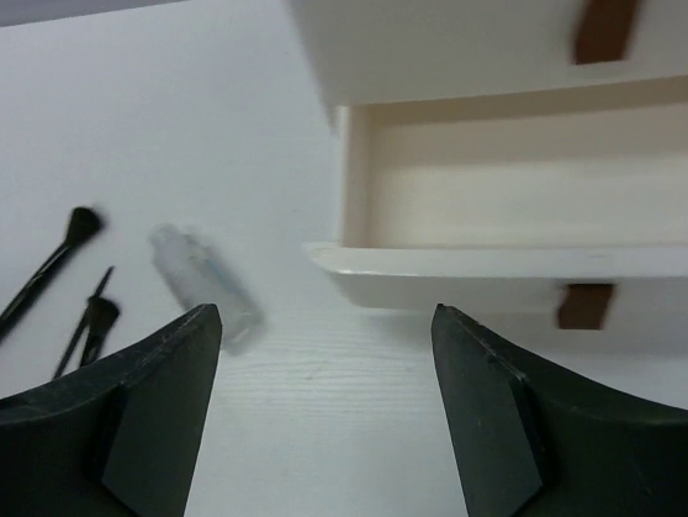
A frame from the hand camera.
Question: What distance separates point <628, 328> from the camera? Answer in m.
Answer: Point <628, 328> sits about 0.335 m away.

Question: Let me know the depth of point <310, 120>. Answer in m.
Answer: Close to 0.444 m.

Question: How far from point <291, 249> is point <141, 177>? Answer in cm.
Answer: Close to 17.7 cm.

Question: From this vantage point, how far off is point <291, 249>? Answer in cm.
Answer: 40.4 cm.

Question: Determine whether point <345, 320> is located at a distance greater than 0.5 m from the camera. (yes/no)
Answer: No.

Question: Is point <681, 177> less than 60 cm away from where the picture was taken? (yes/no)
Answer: Yes.

